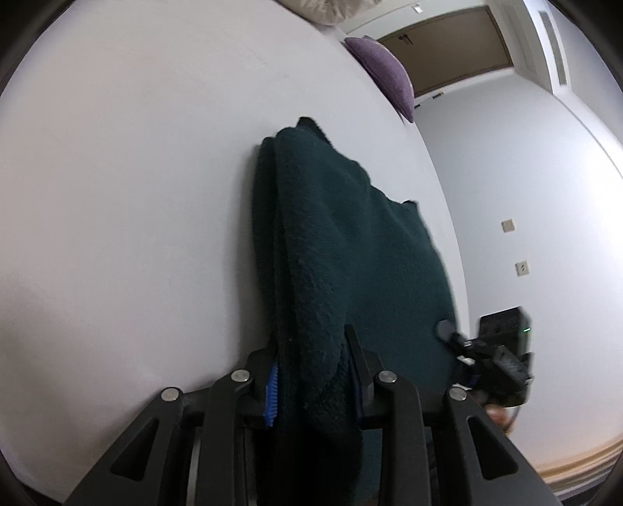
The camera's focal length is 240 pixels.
measured depth of the white bed at pixel 136,195 ... 0.07 metres
camera-to-surface at 449,89 distance ... 1.95 metres
the purple cushion at pixel 386,74 distance to camera ... 0.64 metres
depth at the surface at 427,136 ... 2.03 metres
range to the surface at 126,201 ... 0.07 metres
the surface at 194,120 or the surface at 249,392 in front ... The surface at 249,392
spatial distance the surface at 159,357 to the purple cushion at pixel 386,74 ... 1.00 metres
